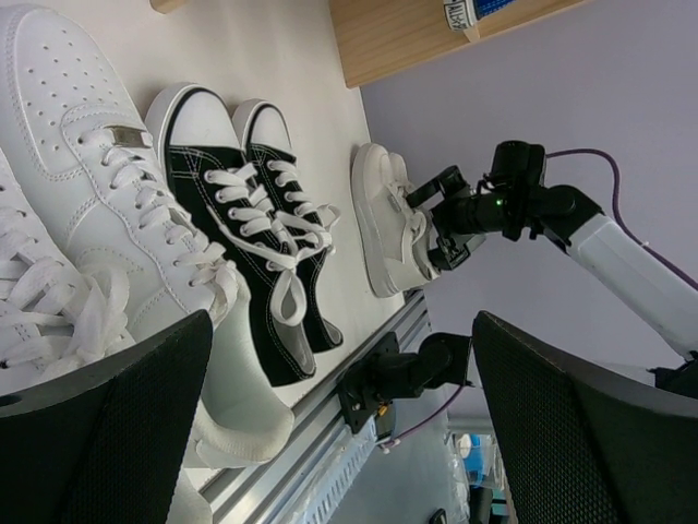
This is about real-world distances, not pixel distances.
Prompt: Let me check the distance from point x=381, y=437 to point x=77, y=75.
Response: 552 mm

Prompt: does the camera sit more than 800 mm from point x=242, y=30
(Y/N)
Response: N

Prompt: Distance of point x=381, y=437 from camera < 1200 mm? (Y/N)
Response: Y

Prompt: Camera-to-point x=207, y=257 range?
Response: 225 mm

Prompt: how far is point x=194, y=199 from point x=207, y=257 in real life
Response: 108 mm

